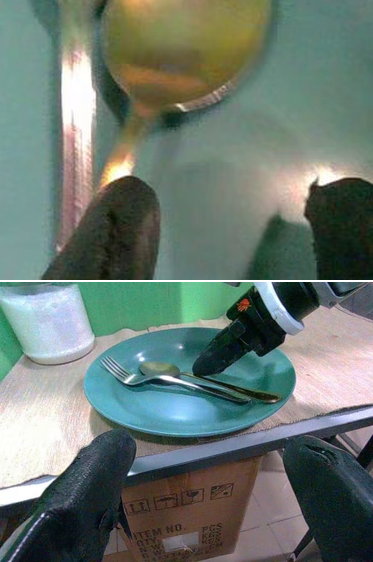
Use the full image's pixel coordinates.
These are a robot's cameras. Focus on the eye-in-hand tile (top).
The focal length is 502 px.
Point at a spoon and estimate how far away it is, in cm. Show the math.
Position in the image: (185, 16)
Edge pixels: (103, 48), (257, 52)
Span in pixels = √((257 − 103)² + (52 − 48)²) = 154 px
Real span ≈ 3.7 cm
Depth = focal length × real span ÷ span in pixels = 502 × 3.7 ÷ 154 = 12.1 cm
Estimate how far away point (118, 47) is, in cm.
11.6
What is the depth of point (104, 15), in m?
0.118
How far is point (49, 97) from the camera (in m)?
0.119
